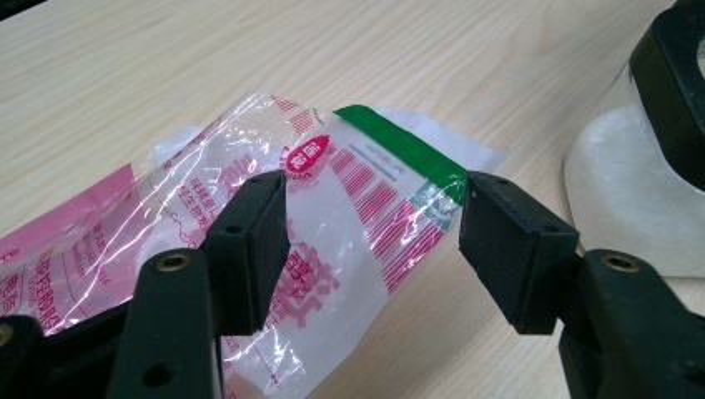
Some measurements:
[request] How far away from the viewer does the pink plastic packet located at (333, 200) sit? No need to be exact.
[reply] 142 mm.
[request] How far does the camera sit from point (414, 281)? No need to be exact.
[reply] That's 168 mm.
[request] Tell me how far into the scene point (115, 30) sits, measured from the camera. No need to be exact.
[reply] 291 mm from the camera.
[request] Estimate depth: point (601, 285). No need to be exact.
[reply] About 63 mm from the camera.
[request] I want to know how far point (373, 22) is from the camera. No need to be exact.
[reply] Estimated at 269 mm.
[request] I'd like the distance from the camera to point (687, 266). No need to be exact.
[reply] That's 146 mm.
[request] distance camera point (586, 34)
No need to be exact.
[reply] It's roughly 244 mm from the lens.
